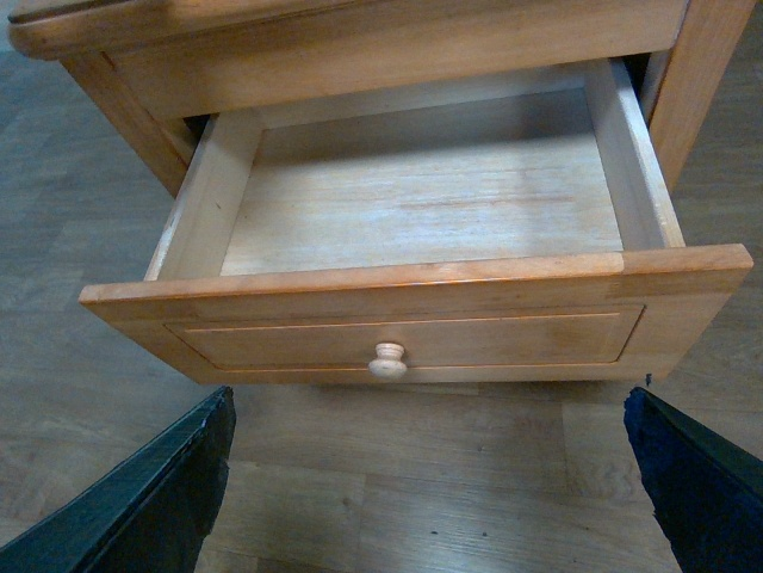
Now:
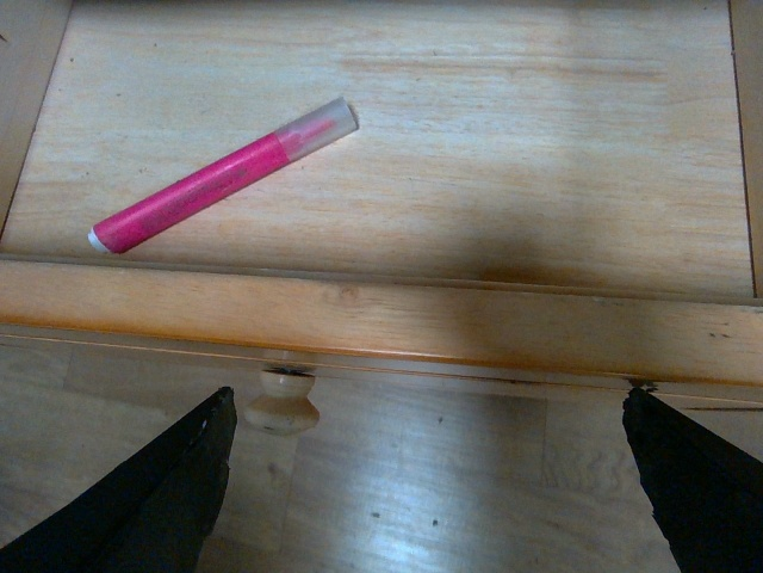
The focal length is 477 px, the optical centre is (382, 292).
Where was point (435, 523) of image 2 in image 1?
[485, 535]
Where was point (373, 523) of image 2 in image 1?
[433, 540]
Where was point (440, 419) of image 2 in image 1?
[479, 449]
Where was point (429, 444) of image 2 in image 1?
[473, 470]
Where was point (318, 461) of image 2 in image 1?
[383, 492]
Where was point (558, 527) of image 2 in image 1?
[588, 529]
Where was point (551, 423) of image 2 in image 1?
[569, 444]
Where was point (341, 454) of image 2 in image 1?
[402, 484]
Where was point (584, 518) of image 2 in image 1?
[609, 520]
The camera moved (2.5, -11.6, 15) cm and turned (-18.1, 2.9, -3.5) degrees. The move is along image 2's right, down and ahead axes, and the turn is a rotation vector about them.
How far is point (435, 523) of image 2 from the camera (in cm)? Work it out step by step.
Match in image 1: (485, 535)
Lens distortion: small
Corrected for the turn = (485, 535) rotated by (18.1, -2.9, 3.5) degrees = (442, 370)
Disparity in y = 370 - 523 = -153 px
Pixels from centre = 370 - 292 = 78 px
Depth = (focal length * move down - pixels from centre * move ahead) / disparity = (477 * (-11.6) - 78 * 15) / (-153) = (-5533.2 - 1170) / (-153) = -6703.2 / (-153) = 43.8 cm
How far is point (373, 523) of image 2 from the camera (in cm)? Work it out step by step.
Match in image 1: (433, 540)
Lens distortion: small
Corrected for the turn = (433, 540) rotated by (18.1, -2.9, 3.5) degrees = (395, 372)
Disparity in y = 372 - 523 = -151 px
Pixels from centre = 372 - 292 = 80 px
Depth = (focal length * move down - pixels from centre * move ahead) / disparity = (477 * (-11.6) - 80 * 15) / (-151) = (-5533.2 - 1200) / (-151) = -6733.2 / (-151) = 44.6 cm
